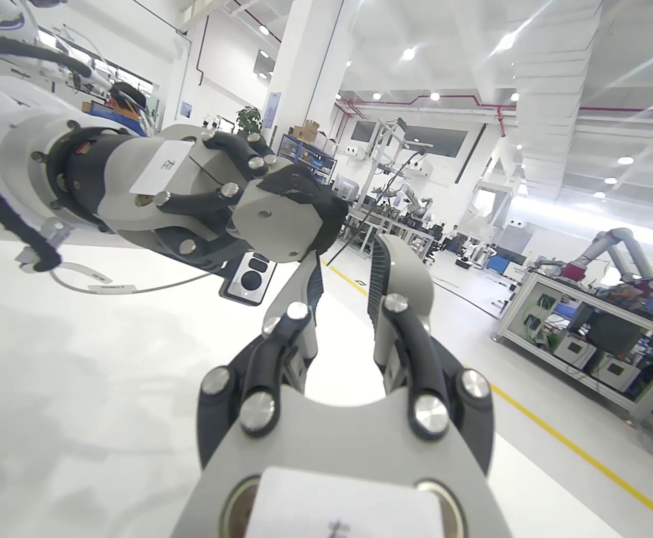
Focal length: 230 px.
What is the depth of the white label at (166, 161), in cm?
12.7
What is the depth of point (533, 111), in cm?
457.2
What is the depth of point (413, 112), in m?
6.227
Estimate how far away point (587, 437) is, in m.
1.578
